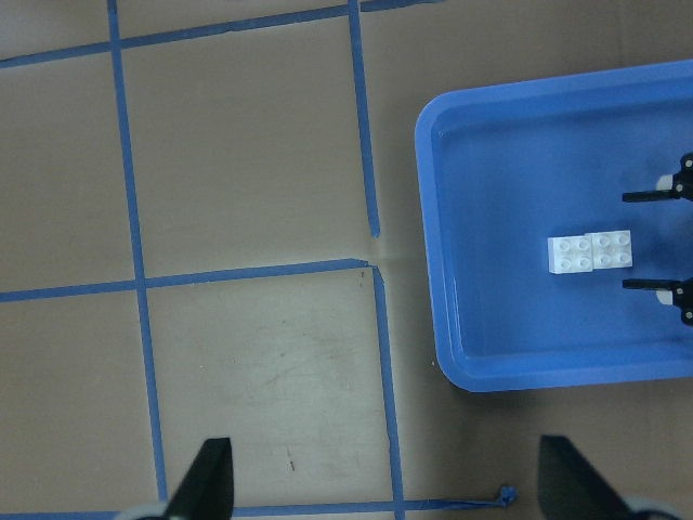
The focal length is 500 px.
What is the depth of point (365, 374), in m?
0.482
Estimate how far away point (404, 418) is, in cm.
47.9
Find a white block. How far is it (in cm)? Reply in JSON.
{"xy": [569, 251], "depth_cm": 43.8}
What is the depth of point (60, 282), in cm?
51.4
